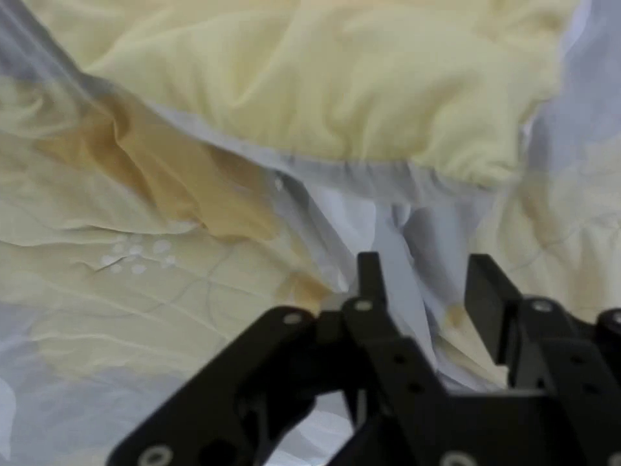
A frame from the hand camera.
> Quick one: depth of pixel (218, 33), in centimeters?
30.4
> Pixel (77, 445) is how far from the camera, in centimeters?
64.6
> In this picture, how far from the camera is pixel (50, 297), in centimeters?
53.3
